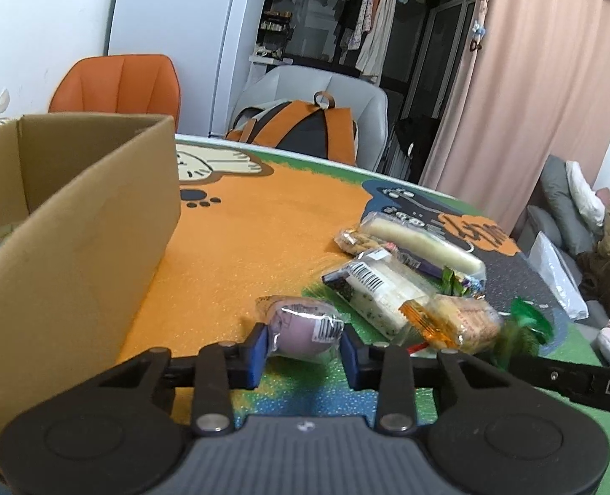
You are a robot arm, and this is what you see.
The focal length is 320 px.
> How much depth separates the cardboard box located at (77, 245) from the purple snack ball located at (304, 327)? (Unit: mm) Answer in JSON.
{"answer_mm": 55}
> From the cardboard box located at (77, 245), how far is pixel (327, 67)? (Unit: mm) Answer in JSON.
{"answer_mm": 3308}
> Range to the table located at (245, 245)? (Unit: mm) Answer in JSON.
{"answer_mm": 262}
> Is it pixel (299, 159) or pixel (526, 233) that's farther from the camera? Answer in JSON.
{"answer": "pixel (526, 233)"}
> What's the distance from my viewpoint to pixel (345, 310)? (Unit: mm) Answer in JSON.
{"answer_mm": 218}
